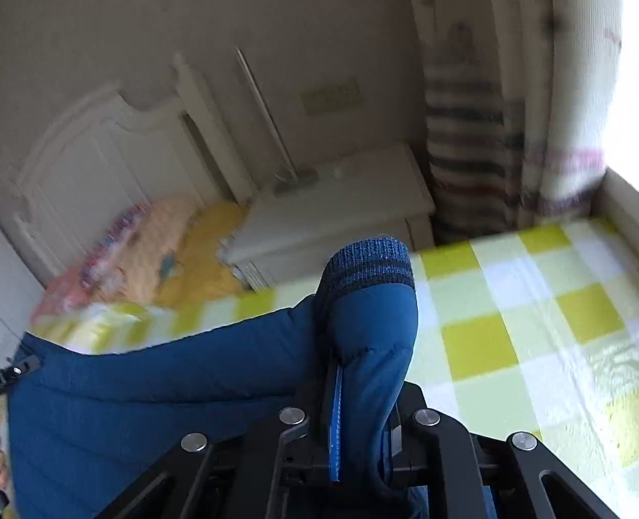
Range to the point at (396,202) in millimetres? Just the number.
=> 686
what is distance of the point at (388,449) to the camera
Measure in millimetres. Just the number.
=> 66
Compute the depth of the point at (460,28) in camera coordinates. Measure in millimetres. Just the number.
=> 444
